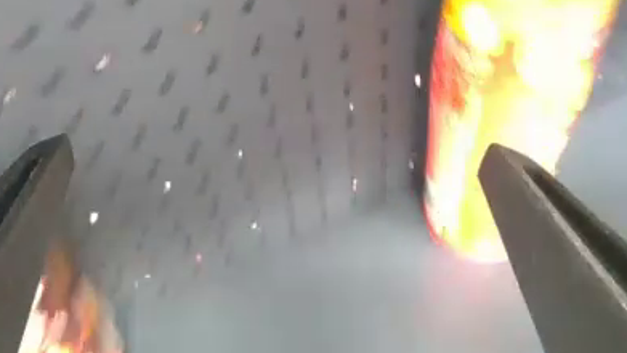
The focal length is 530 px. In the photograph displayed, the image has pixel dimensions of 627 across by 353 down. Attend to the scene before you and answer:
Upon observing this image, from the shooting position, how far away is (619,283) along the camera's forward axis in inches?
3.62

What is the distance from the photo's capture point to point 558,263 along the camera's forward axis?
10.0 centimetres

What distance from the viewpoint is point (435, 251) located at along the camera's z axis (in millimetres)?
374

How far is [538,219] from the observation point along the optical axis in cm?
10.7

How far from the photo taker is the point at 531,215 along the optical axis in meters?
0.109

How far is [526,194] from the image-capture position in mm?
111

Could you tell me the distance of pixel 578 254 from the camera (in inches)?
3.74

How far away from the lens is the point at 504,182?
0.121 metres

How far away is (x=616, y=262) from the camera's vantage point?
0.095 metres
